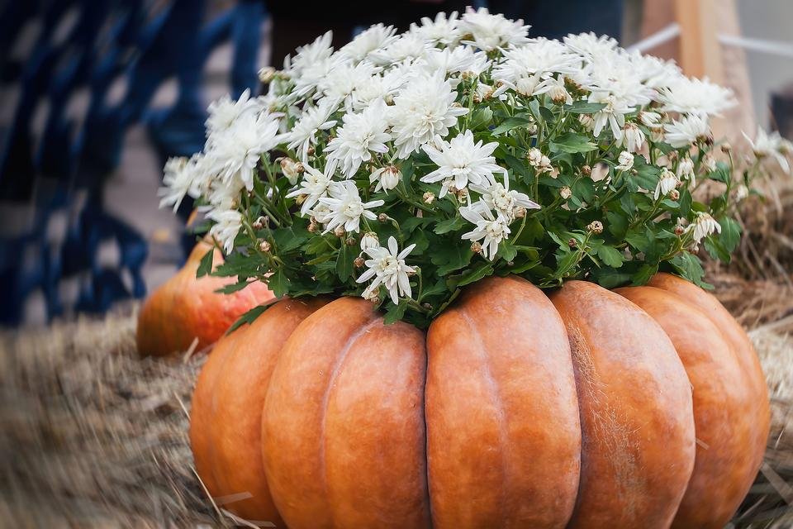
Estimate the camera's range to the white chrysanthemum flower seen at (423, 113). 69.2 cm
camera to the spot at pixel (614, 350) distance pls 70.8 cm
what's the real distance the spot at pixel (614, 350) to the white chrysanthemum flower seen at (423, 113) 19.9 cm
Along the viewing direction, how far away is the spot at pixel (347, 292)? 78.5 cm
